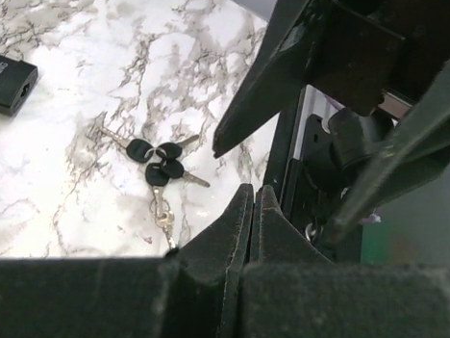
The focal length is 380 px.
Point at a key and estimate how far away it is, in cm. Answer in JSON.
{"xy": [138, 148], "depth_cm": 42.0}
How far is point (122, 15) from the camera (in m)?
0.498
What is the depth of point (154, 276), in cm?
3.5
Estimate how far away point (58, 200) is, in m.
0.361
